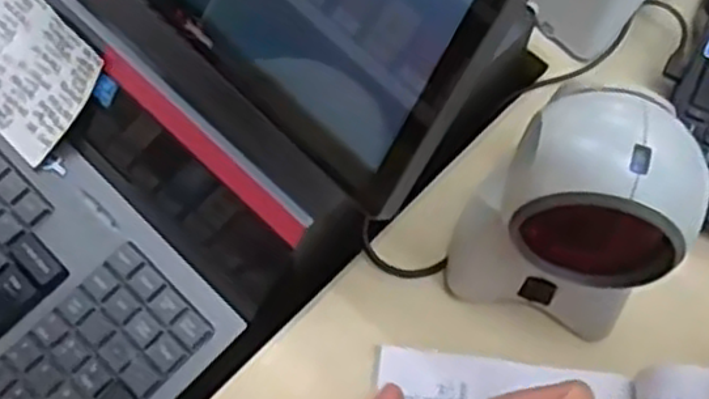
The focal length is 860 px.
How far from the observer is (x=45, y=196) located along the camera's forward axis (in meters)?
0.515

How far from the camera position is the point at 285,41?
1449mm

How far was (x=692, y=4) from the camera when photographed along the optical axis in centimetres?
61.3

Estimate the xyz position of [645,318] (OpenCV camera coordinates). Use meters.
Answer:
(0.168, 0.069, 0.517)

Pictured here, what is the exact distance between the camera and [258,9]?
1.413 metres

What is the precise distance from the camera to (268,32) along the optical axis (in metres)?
1.436

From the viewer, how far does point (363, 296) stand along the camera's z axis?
1.667ft

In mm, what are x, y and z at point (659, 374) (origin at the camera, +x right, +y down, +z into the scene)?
(157, 91, 464)

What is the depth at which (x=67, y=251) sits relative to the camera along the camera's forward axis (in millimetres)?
504

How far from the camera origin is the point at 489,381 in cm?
48.4

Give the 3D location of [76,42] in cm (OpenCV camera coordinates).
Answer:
(-16.8, -9.4, 50.3)

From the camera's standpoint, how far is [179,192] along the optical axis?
1.363 metres

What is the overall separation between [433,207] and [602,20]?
163 millimetres
